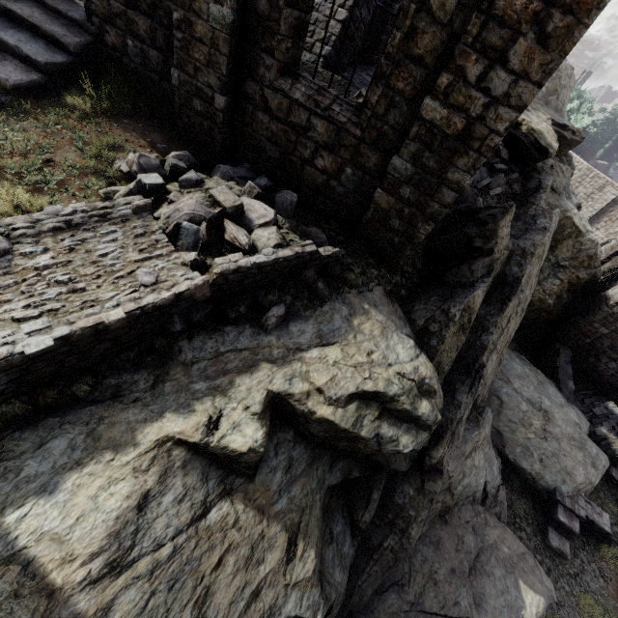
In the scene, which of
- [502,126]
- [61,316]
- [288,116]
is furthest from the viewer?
[288,116]

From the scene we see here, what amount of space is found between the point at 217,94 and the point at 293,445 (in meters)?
6.95

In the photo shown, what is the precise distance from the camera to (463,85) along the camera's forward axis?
14.9ft

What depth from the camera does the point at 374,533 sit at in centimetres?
646

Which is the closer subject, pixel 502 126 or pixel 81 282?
pixel 81 282

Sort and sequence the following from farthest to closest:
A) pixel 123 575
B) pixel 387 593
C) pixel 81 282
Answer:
1. pixel 387 593
2. pixel 81 282
3. pixel 123 575

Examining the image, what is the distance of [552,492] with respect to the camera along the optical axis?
469 inches

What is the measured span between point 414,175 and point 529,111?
13359mm

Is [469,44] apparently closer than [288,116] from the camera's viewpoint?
Yes

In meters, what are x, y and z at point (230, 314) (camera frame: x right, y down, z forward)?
(-1.26, 0.08, 4.95)

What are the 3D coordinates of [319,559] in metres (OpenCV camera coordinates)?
(0.16, 3.89, 4.80)

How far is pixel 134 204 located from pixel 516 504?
51.6 feet

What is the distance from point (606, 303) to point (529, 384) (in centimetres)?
676

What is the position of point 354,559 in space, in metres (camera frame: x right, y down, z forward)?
(0.94, 5.16, 6.36)

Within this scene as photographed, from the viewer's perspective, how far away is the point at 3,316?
3400 millimetres

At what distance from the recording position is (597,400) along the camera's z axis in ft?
56.6

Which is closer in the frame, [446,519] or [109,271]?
[109,271]

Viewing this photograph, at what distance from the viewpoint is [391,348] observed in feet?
19.4

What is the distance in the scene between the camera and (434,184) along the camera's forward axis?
5555 mm

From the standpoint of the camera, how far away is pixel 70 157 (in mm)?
5793

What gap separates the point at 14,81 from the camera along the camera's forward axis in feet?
20.6

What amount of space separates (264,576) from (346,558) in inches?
86.7

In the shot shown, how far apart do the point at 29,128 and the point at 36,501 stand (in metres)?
6.76
